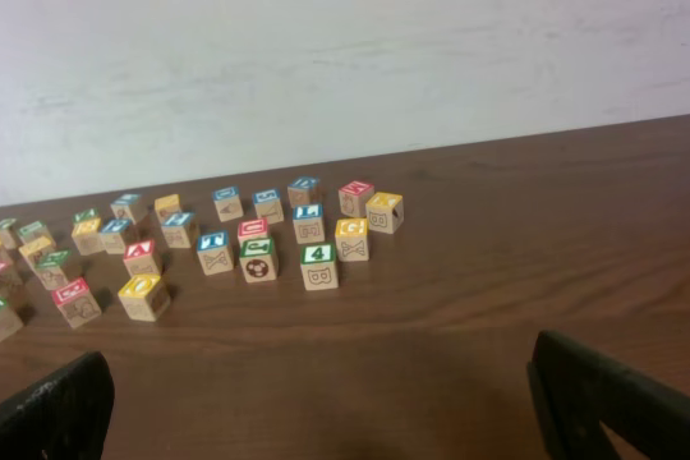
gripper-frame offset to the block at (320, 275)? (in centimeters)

0.8 cm right, 12.0 cm down and 24.7 cm forward

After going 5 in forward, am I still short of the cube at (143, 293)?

Yep

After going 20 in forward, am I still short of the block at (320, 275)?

Nope

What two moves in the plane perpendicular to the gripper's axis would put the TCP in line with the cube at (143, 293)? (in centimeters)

14.7 cm left and 13.2 cm down

